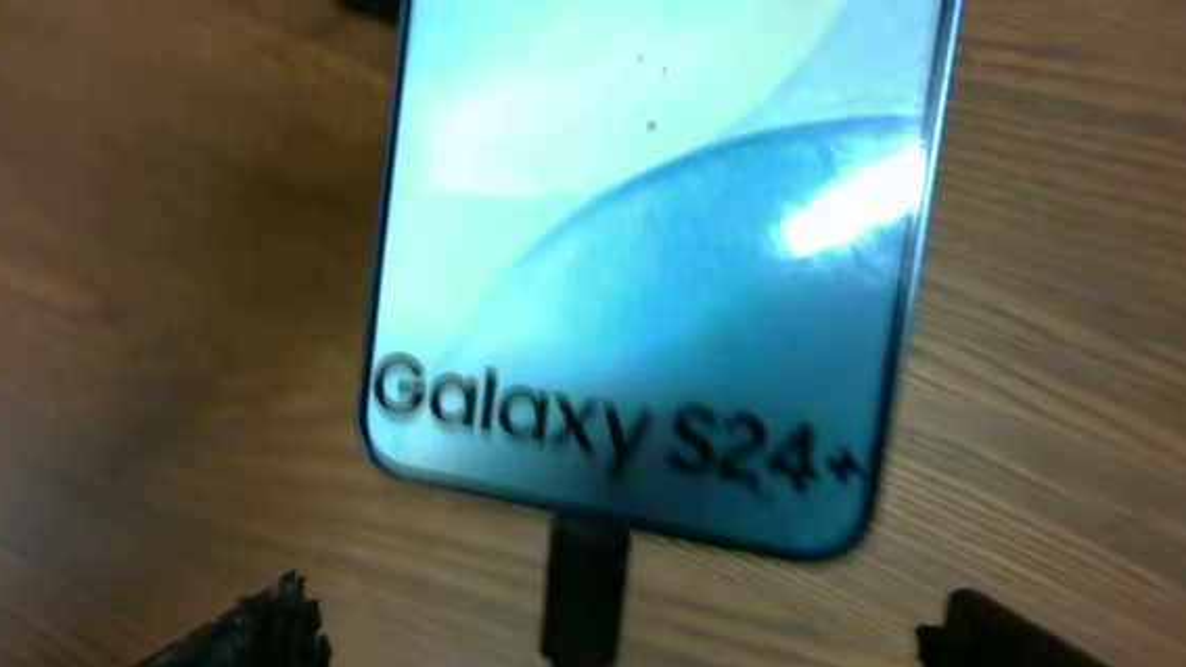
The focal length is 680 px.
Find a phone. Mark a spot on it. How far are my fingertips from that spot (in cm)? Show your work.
Where the fingertips would meet: at (639, 622), depth ≈ 9.5 cm
Phone: at (662, 153), depth ≈ 8.7 cm
Forward = object depth - fingertip depth = 8.7 - 9.5 = -0.8 cm
Right of the fingertips ≈ 0.3 cm
Down from the fingertips ≈ -6.3 cm
Distance = √(forward² + right² + down²) = √((-0.8)² + 0.3² + (-6.3)²) = 6.4 cm
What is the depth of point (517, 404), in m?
0.093
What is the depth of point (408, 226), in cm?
9.6
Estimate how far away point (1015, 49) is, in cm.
31.0
